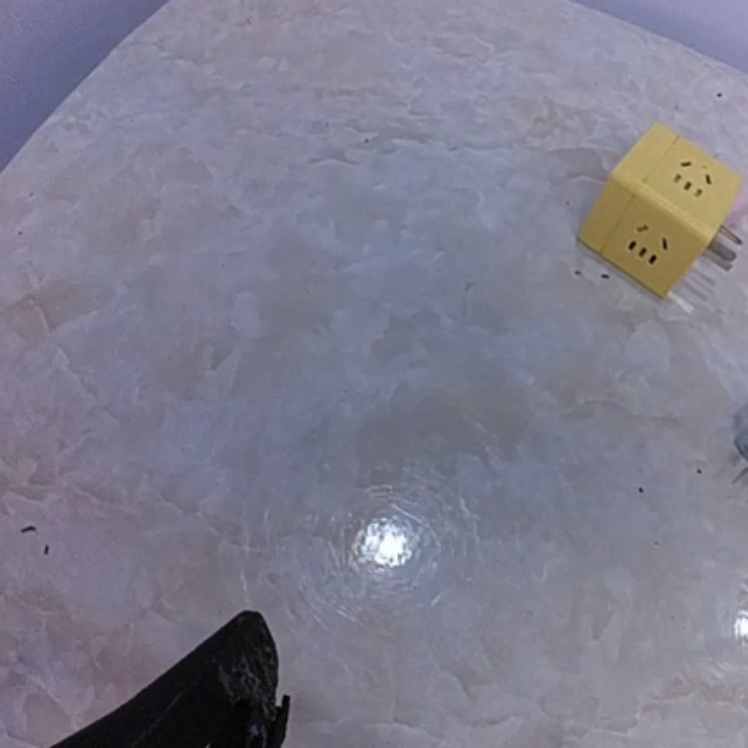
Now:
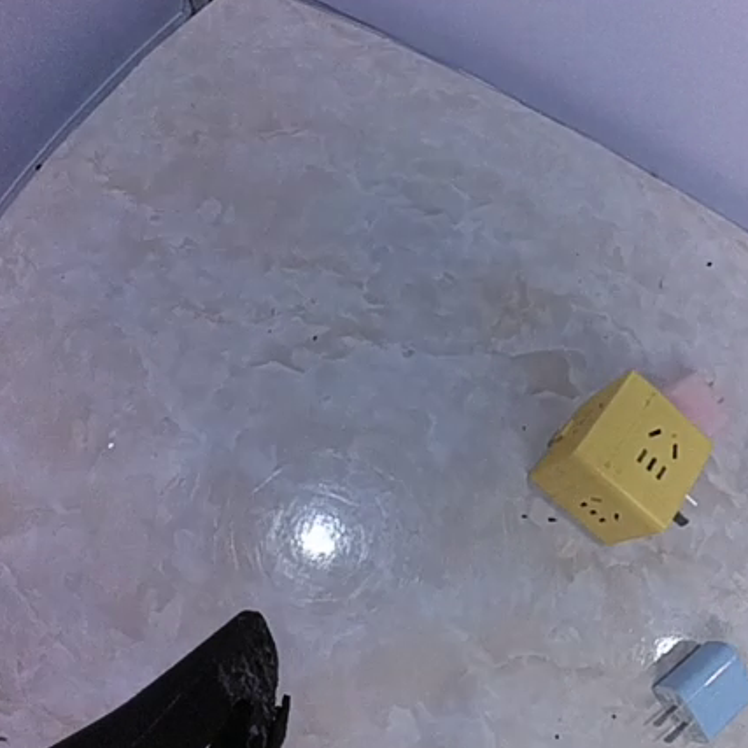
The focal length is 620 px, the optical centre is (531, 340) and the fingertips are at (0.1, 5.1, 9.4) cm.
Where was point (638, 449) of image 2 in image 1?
[672, 173]
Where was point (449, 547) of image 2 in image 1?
[507, 297]
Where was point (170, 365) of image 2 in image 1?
[234, 168]
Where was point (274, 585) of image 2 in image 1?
[333, 335]
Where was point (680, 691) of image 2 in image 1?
out of view
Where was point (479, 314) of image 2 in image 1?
[513, 121]
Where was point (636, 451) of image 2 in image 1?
[671, 174]
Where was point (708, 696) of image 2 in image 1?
out of view
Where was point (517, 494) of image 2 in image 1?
[568, 255]
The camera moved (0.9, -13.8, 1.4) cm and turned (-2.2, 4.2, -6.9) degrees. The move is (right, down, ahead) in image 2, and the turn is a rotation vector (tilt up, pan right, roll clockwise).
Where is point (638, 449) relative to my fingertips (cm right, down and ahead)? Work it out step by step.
Match in image 1: (672, 173)
Lens distortion: small
Without the rotation = (672, 173) rotated by (2.2, -4.2, 6.9) degrees = (646, 165)
Parallax in y = 165 - 449 = -284 px
Pixels from centre = 165 - 340 = -175 px
Depth = (focal length * move down - pixels from centre * move ahead) / parallax = (620 * (-13.8) - (-175) * 1.4) / (-284) = (-8556 - (-245)) / (-284) = -8311 / (-284) = 29.3 cm
Right of the camera: about 5.2 cm
Down from the camera: about 5.2 cm
Offset = (right, down, depth) - fingertips = (5.2, 5.2, 29.3) - (0.1, 5.1, 9.4) = (5.1, 0.1, 19.9) cm
Between the fingers? no
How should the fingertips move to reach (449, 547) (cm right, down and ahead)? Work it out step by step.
Match in image 1: (507, 297)
Lens distortion: small
Without the rotation = (507, 297) rotated by (2.2, -4.2, 6.9) degrees = (468, 267)
Parallax in y = 267 - 547 = -280 px
Pixels from centre = 267 - 340 = -73 px
Depth = (focal length * move down - pixels from centre * move ahead) / parallax = (620 * (-13.8) - (-73) * 1.4) / (-280) = (-8556 - (-102.2)) / (-280) = -8453.8 / (-280) = 30.2 cm
Right of the camera: about -4.2 cm
Down from the camera: about 10.5 cm
Offset = (right, down, depth) - fingertips = (-4.2, 10.5, 30.2) - (0.1, 5.1, 9.4) = (-4.3, 5.4, 20.8) cm
Between the fingers? no
